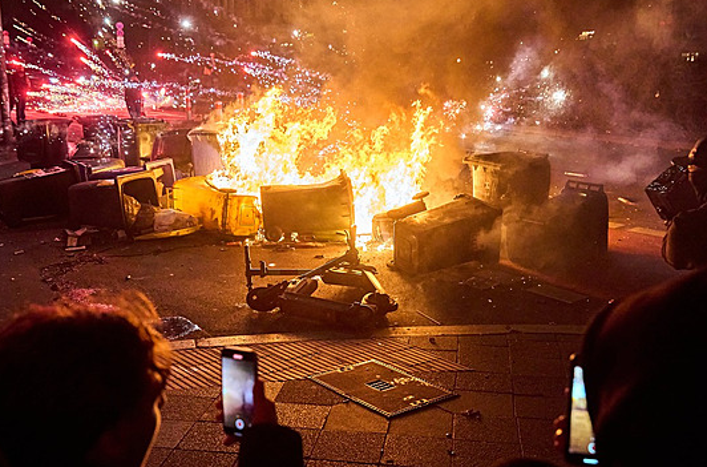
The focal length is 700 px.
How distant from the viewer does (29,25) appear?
5021 centimetres

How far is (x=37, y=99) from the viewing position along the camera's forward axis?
3948 centimetres

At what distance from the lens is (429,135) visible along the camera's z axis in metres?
15.2

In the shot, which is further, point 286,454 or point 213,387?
point 213,387

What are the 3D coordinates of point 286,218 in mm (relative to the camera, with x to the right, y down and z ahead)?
(-1032, -225, 10782)

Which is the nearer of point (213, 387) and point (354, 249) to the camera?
point (213, 387)

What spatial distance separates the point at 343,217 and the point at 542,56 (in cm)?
2589

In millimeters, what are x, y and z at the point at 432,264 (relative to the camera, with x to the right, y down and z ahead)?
(1074, 415, 9539)

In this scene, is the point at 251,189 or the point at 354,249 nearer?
the point at 354,249

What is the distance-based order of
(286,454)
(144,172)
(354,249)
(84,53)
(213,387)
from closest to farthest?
(286,454) < (213,387) < (354,249) < (144,172) < (84,53)

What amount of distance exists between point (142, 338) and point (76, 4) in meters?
57.1

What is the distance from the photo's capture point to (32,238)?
38.1 ft

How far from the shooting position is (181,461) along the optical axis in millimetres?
4694

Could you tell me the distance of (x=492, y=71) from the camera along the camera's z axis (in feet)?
66.5

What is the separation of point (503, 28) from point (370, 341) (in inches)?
538

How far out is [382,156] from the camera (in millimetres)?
12837

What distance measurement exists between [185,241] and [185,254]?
79cm

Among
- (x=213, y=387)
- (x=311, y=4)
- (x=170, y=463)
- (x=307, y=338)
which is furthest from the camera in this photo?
(x=311, y=4)

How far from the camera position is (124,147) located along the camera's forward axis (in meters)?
17.3

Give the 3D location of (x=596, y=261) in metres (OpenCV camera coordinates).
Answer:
(3.43, 0.39, 9.95)

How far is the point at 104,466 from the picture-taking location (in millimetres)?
1462

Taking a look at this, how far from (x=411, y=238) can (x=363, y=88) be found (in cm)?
963

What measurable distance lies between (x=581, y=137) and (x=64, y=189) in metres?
21.8
